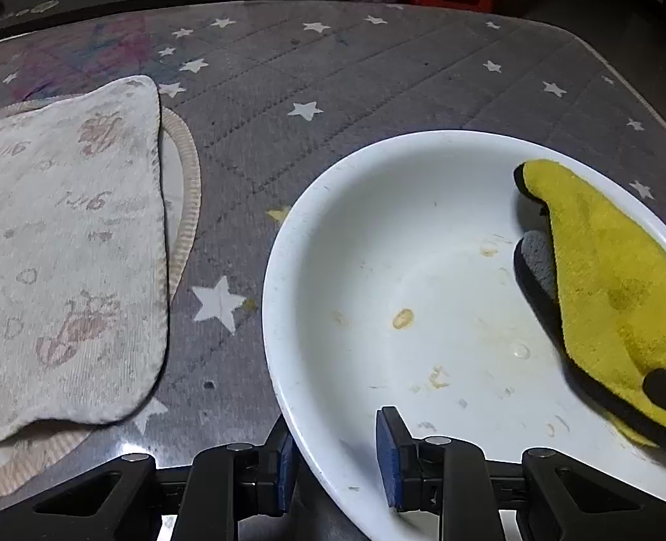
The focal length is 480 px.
Nearer to camera: the mat @ (186,197), or the bowl @ (372,248)?
1. the bowl 2. the mat
1
The cloth @ (615,286) is how far from the camera?
1. 38.4 cm 2. 18.0 cm
2
Please tell me whether the spot at pixel (521,298) or the spot at pixel (330,427) is farther from the camera.
1. the spot at pixel (521,298) 2. the spot at pixel (330,427)
1
How long would a straight line from the mat @ (186,197) to the bowl @ (372,248) be?
1. 11.6 cm 2. 5.8 cm 3. 23.3 cm 4. 2.9 cm
1
What's the length of the vector from the cloth @ (615,286) to the spot at pixel (462,173)?
1. 3.6 cm 2. 2.2 cm 3. 5.8 cm 4. 9.6 cm
4
How far does the camera sit from the spot at pixel (52,174)?
1. 27.2 cm 2. 67.4 cm 3. 42.8 cm 4. 17.2 cm
1
